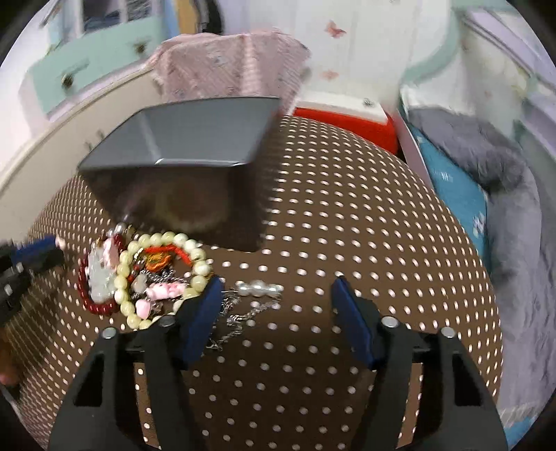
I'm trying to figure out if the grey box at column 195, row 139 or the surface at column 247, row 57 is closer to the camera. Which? grey box at column 195, row 139
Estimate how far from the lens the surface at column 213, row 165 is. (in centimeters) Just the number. 8.6
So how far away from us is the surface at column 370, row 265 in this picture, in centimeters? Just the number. 13.0
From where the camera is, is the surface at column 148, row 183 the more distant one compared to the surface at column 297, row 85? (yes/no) No
